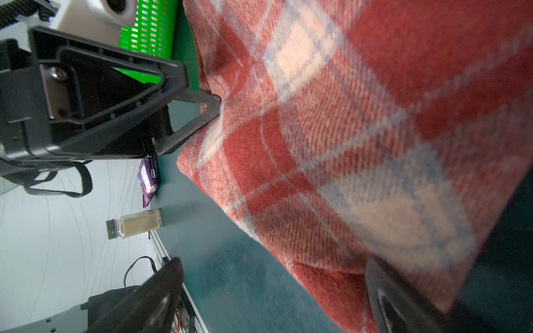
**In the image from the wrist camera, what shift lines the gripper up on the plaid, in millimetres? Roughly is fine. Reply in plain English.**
Go 41 millimetres to the right and 56 millimetres up.

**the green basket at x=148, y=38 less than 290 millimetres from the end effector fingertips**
No

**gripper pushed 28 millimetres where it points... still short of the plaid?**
No

